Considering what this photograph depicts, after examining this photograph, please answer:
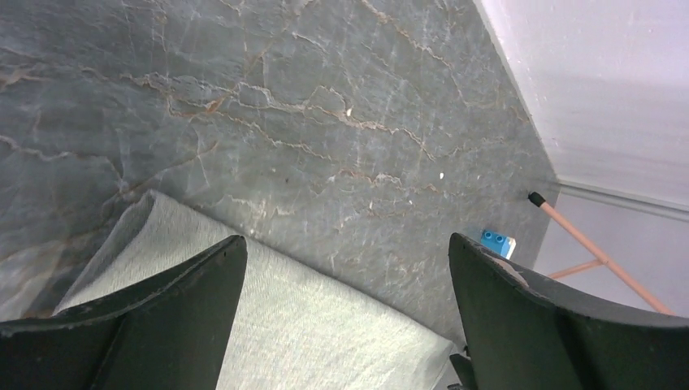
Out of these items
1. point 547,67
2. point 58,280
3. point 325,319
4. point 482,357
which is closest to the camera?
point 482,357

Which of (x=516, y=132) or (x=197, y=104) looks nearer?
(x=197, y=104)

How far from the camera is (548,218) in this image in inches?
32.38

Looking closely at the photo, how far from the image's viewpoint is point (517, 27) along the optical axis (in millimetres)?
371

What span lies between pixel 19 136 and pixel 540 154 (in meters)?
0.673

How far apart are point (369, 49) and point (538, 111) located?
43.1 centimetres

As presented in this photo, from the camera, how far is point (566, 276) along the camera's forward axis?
841 millimetres

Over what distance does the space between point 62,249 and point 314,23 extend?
15.9 cm

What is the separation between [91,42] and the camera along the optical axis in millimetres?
125

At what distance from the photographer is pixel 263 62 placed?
0.583 ft

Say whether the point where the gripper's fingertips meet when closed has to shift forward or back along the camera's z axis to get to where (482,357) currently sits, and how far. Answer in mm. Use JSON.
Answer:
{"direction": "back", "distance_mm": 39}

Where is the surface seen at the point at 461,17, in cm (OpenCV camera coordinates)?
(9.8, -15.7, 30.6)

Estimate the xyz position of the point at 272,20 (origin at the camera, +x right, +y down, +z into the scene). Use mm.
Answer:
(-39, -88, 175)

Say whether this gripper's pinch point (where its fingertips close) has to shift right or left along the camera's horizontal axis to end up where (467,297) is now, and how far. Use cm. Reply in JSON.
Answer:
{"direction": "right", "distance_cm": 4.3}

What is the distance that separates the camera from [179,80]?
151mm

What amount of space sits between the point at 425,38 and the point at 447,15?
1.39 inches

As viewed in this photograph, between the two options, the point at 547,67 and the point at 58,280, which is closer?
the point at 58,280

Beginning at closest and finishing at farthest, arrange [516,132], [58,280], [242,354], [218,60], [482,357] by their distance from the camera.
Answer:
[482,357]
[58,280]
[218,60]
[242,354]
[516,132]

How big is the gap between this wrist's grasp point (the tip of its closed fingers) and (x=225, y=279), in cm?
5.1

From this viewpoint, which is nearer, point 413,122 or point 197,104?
point 197,104

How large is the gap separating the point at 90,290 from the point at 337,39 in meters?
0.179

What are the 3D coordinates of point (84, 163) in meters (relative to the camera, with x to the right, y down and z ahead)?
(-0.102, -0.012, 0.133)

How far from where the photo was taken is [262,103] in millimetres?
183

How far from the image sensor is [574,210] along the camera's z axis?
0.871m

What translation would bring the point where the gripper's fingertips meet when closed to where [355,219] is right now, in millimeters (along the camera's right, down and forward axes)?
(6, -1, 119)

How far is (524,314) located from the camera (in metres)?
0.083

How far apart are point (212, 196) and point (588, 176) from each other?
85.3 centimetres
